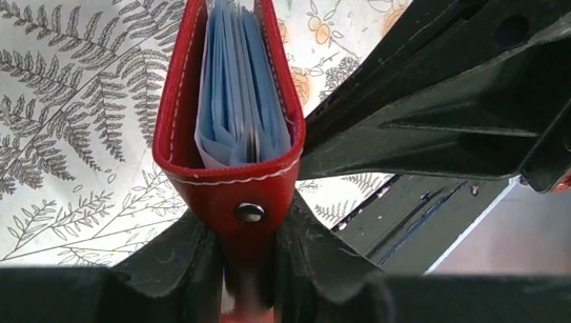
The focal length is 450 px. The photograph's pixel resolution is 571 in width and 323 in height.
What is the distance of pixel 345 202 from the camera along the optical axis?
0.346 m

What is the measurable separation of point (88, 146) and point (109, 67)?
0.128 ft

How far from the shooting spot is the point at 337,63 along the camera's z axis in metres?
0.301

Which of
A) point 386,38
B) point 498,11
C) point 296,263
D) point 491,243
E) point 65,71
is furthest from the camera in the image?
point 491,243

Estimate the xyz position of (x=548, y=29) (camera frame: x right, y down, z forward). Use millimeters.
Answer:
(62, -31, 109)

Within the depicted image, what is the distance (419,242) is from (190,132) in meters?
0.362

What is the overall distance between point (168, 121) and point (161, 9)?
0.141m

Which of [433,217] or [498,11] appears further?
[433,217]

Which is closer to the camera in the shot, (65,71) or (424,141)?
(424,141)

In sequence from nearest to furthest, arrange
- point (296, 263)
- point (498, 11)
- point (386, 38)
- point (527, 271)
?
point (296, 263), point (498, 11), point (386, 38), point (527, 271)

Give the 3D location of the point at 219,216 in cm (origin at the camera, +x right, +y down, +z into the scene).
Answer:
(-1.4, 1.2, 9.8)

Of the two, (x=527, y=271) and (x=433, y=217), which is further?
(x=527, y=271)

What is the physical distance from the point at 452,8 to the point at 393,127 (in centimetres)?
3.8

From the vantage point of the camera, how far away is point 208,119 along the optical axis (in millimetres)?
100

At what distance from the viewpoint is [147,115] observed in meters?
0.226

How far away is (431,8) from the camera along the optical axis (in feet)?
0.428

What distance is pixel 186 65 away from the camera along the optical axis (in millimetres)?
106

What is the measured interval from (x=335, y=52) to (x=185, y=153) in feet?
0.717

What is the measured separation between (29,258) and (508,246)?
20.92 inches

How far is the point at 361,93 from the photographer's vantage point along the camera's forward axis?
0.140 meters

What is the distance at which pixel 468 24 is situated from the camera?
0.121 meters

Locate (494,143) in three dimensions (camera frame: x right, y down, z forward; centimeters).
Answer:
(7.2, -0.6, 15.9)

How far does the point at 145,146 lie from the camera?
231mm
